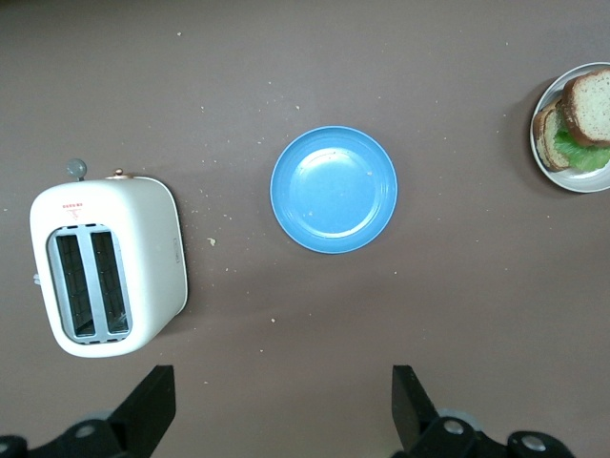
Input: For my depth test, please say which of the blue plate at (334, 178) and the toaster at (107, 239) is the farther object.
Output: blue plate
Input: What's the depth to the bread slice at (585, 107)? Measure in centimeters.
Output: 51.6
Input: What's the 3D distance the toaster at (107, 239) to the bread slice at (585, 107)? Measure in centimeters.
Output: 67.3
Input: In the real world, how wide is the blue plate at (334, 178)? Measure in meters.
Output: 0.198
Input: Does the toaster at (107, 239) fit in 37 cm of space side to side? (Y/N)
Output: Y.
